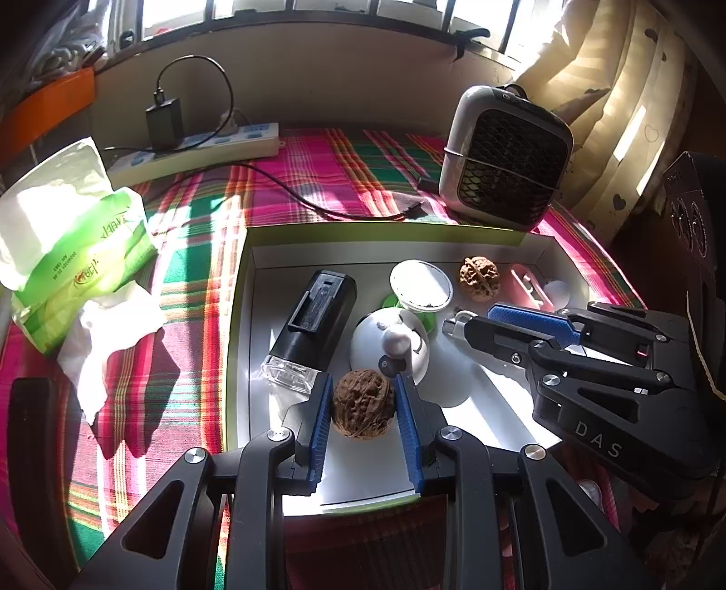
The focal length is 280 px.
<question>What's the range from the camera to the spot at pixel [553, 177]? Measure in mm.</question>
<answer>192 millimetres</answer>
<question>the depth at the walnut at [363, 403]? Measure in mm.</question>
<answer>106 millimetres</answer>
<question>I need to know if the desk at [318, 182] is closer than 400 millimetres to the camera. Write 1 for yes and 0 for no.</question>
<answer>1</answer>
